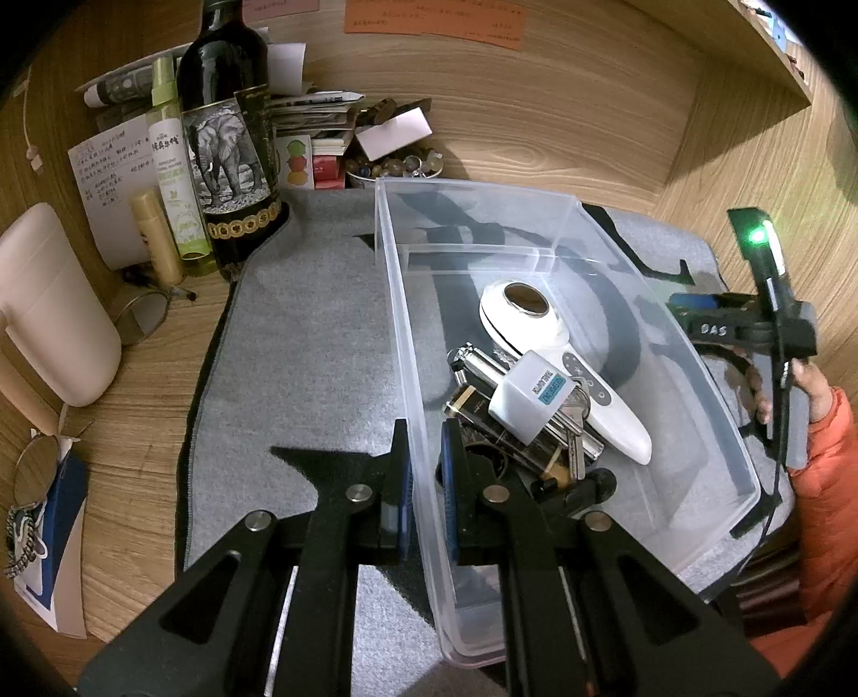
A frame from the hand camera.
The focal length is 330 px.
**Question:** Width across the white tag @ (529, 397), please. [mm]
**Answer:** 28

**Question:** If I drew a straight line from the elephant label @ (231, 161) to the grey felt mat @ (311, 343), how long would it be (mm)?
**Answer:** 143

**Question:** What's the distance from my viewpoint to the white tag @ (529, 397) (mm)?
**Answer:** 136

